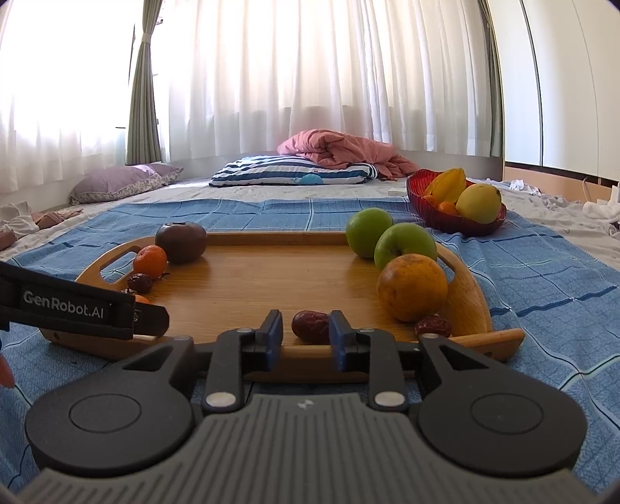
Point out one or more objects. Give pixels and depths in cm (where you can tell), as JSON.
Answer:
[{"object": "red glass bowl", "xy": [441, 220]}, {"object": "red date", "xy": [310, 325], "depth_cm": 18.0}, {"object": "pink quilt", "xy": [341, 149], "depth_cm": 112.9}]

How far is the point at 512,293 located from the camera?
23.6cm

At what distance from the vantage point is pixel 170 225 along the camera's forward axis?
1.031 feet

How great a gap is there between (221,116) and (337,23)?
3.065 feet

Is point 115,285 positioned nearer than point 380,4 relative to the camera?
Yes

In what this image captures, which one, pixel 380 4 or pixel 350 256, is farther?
pixel 380 4

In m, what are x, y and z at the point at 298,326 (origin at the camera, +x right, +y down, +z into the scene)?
(-0.005, 0.052, 0.183)

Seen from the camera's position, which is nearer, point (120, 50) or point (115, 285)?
point (115, 285)

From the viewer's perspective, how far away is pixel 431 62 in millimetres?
1391

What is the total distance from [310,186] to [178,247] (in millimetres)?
802

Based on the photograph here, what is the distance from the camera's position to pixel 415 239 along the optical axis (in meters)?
0.238

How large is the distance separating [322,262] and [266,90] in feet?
5.096

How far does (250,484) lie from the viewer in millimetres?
34

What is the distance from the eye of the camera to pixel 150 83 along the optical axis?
139.7 centimetres

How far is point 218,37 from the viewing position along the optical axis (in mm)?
1393

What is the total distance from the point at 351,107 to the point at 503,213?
1342mm

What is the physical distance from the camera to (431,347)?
0.079 m

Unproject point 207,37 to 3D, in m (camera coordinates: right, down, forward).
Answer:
(-0.620, -1.317, 1.387)
